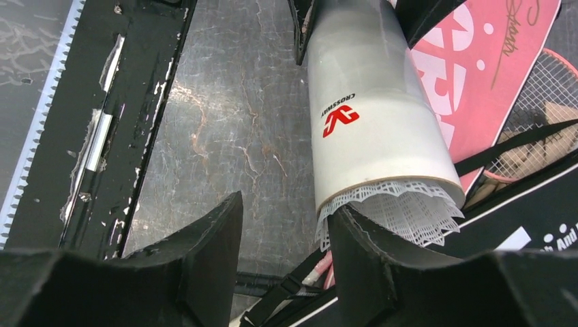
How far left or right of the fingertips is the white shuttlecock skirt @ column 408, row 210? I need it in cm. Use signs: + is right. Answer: +6.4
